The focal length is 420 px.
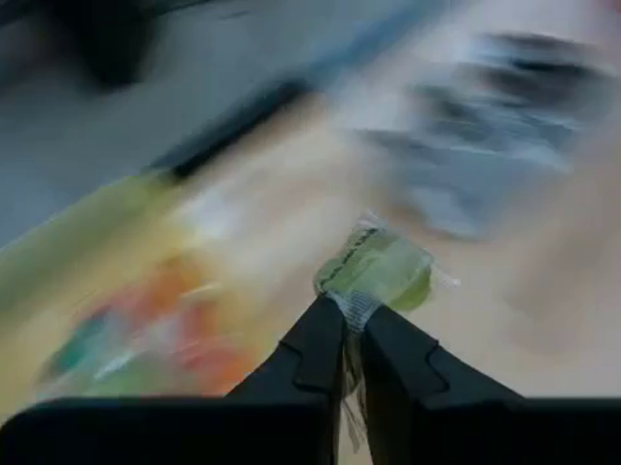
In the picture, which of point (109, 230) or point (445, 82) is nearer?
point (109, 230)

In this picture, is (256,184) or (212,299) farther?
(256,184)

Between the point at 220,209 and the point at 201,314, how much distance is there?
8.3cm

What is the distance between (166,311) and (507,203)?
221mm

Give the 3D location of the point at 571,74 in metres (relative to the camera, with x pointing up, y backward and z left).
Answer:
(0.106, -0.280, -0.175)

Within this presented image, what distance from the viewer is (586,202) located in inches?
9.76

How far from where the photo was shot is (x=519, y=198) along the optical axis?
0.850 ft

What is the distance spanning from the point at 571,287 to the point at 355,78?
23.9 centimetres

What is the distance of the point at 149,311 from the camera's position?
10.23 inches

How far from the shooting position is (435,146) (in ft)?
0.90

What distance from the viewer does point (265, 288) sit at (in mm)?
257

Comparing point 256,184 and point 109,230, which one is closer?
point 109,230

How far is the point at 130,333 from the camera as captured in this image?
249mm

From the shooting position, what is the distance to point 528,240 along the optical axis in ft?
0.79

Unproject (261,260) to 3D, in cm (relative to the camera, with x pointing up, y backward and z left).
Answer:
(-1.8, -27.0, 3.1)

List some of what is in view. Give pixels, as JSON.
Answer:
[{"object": "green wrapped candy", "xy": [374, 269]}]

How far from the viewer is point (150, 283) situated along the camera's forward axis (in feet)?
0.88

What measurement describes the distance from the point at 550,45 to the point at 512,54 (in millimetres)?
29
